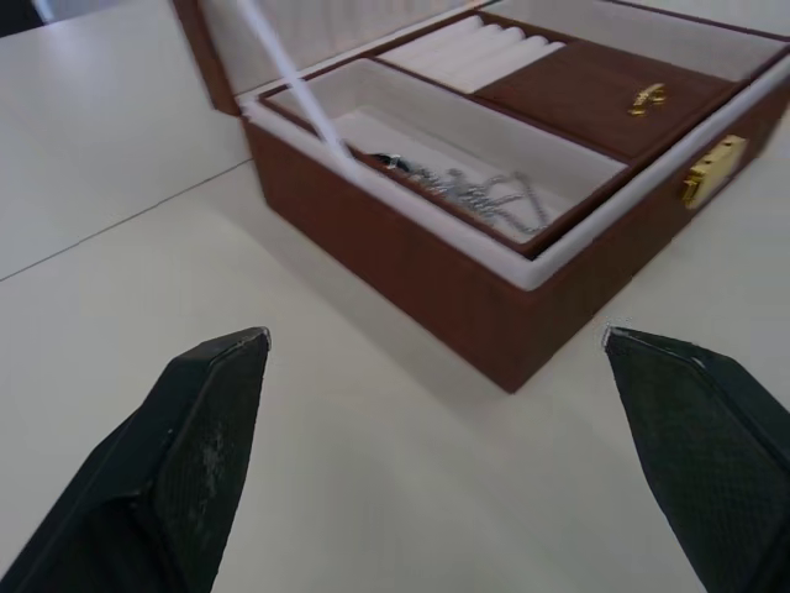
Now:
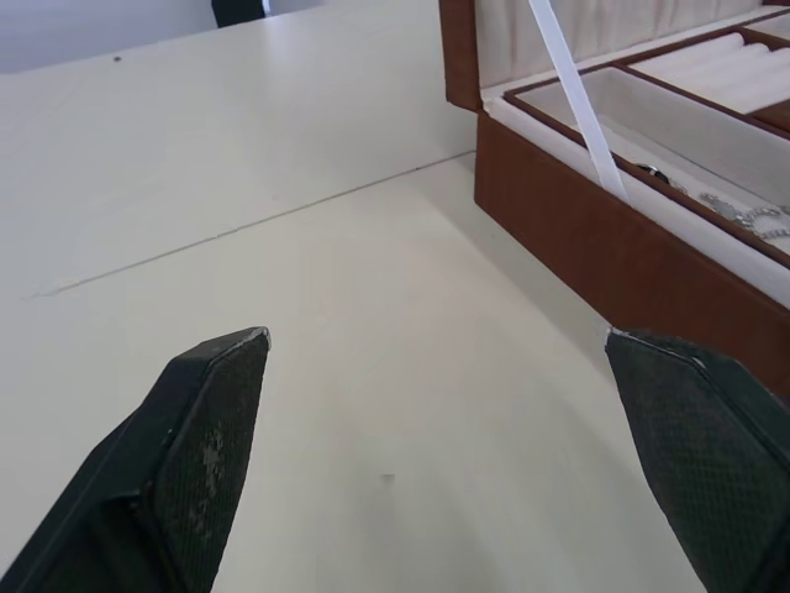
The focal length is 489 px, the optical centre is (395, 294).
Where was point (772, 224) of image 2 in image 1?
[504, 190]
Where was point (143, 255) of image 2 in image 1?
out of view
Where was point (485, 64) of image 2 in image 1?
[241, 69]
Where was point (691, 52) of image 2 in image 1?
[436, 37]
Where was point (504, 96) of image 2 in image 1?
[259, 100]
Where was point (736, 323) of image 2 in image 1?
[463, 287]
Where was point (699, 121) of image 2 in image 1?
[438, 103]
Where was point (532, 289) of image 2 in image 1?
[320, 283]
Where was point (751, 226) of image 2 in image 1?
[484, 196]
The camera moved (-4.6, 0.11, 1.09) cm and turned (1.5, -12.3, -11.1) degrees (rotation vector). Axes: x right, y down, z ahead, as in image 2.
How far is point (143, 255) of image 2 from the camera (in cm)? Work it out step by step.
In image 1: out of view, so can't triangulate
Estimated depth ≈ 25.7 cm
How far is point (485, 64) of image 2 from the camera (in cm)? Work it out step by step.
In image 1: (241, 69)
Lens distortion: small
With the camera's turn undone = (241, 69) rotated by (-1.5, 12.3, 11.1) degrees = (393, 77)
Shift in x = 393 - 485 = -92 px
Pixels from centre = 393 - 395 = -2 px
Depth = (focal length × move right - pixels from centre × move ahead) / shift = (489 × (-4.6) - (-2) × 1.09) / (-92) = (-2249.4 - (-2.18)) / (-92) = -2247.22 / (-92) = 24.4 cm
